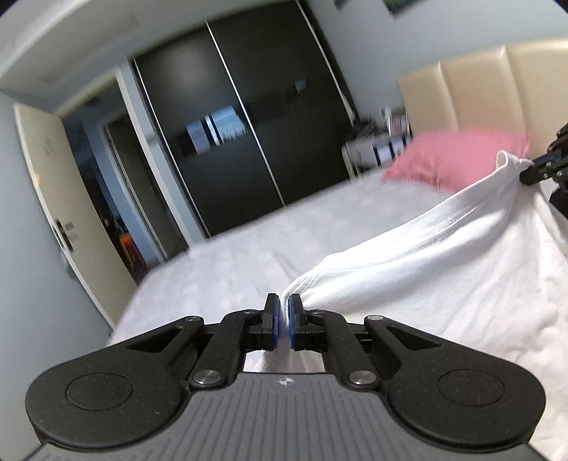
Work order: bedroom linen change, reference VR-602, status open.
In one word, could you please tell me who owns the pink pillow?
Unknown; the photo can't show that.
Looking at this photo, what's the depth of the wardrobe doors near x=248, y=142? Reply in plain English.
I'd estimate 1.92 m.
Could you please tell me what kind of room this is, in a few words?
A bedroom.
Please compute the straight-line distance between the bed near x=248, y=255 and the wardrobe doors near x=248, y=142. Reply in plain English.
roughly 1.21 m
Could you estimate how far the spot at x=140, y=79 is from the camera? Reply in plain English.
I'd estimate 1.60 m.
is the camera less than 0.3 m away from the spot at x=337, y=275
yep
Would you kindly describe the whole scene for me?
The tilted view shows a bed with a pink pillow and a cream padded headboard, with a black gripper holding up part of a white cloth. Dark, glossy panels stand along the far wall, and an open door is on the left. Two black gripper fingers with round pads are in the foreground.
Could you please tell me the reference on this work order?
The reference on the work order is VR-602.
